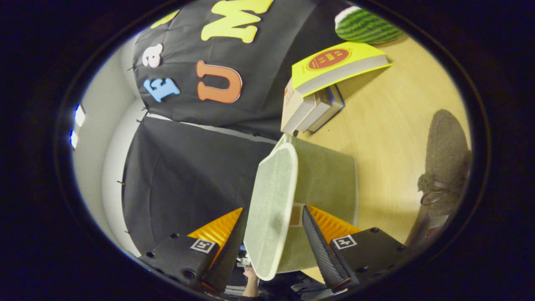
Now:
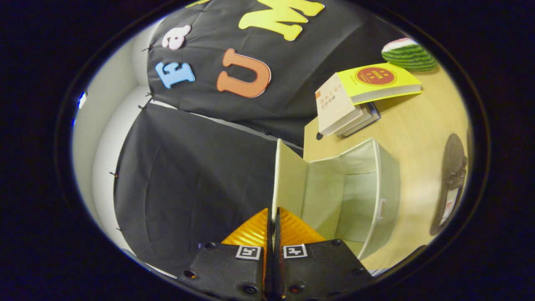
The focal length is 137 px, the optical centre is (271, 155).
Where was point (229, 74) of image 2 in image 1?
[206, 83]
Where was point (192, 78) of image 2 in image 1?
[177, 91]
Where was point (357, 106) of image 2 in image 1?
[307, 98]
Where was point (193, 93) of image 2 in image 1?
[181, 104]
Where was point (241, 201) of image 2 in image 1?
[236, 200]
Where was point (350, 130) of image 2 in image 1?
[314, 124]
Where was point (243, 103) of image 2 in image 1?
[225, 109]
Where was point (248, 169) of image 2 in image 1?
[238, 170]
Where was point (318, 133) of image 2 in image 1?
[296, 130]
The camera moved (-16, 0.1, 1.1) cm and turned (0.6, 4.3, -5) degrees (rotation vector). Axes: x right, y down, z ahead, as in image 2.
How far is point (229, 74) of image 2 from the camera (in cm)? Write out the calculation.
Match in image 1: (206, 83)
Lens distortion: too large to triangulate
Estimated depth ≈ 60.6 cm
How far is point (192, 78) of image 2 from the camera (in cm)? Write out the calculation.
Match in image 1: (177, 91)
Lens distortion: too large to triangulate
Estimated depth ≈ 64.4 cm
